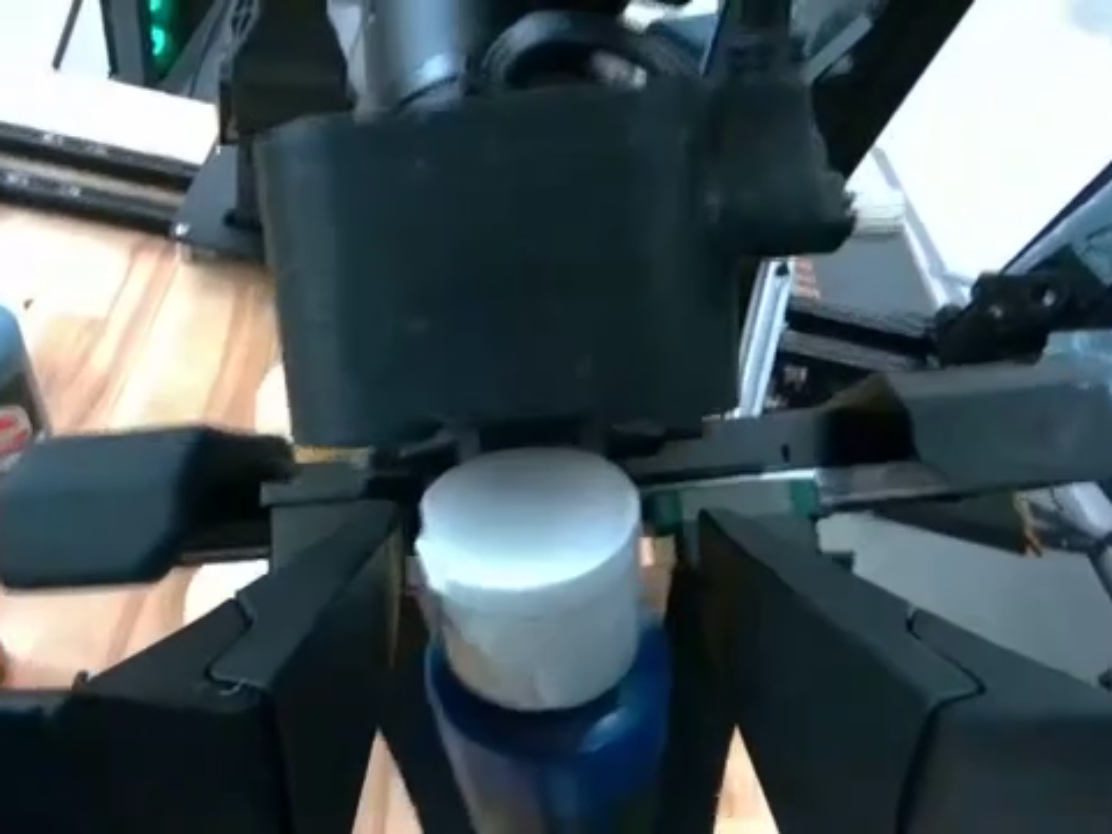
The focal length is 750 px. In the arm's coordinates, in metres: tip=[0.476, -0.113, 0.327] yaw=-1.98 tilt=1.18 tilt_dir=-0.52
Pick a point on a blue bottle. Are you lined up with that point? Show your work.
Blue bottle: at (554, 767)
Where the gripper would land if it went straight down: (554, 554)
Gap right in the image ≈ 0.001 m
Gap up in the image ≈ -0.028 m
Image right, in the arm's axes = (cos(yaw), sin(yaw)) = (cos(-1.98), sin(-1.98)) = (-0.398, -0.917)
Image up, in the arm's axes = (-sin(yaw), cos(yaw)) = (0.917, -0.398)
Move = gap right * image right + gap up * image up = 0.001 * (-0.398, -0.917) + (-0.028) * (0.917, -0.398) = (-0.026, 0.010) m
Target = tip + move = (0.476, -0.113) + (-0.026, 0.010) = (0.450, -0.103) m
Length of the move = sqrt((-0.026)^2 + 0.010^2) = 0.028 m
Lined up (within 0.02 m)? 0.028 >= 0.02, so no
